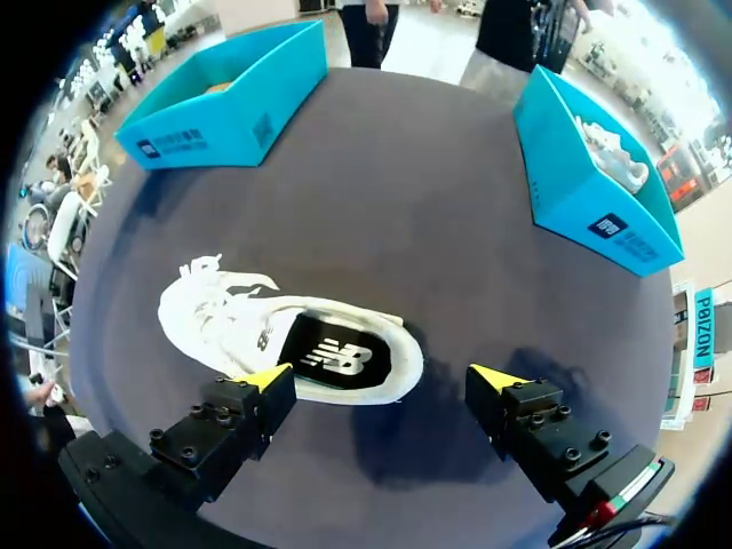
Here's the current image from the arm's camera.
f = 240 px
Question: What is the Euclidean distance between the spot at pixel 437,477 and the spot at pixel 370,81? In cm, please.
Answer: 65.2 centimeters

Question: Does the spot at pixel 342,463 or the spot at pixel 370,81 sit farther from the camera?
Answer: The spot at pixel 370,81

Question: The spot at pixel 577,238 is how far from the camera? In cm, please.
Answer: 28.2 centimeters

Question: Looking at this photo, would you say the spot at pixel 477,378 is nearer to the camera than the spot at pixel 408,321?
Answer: Yes

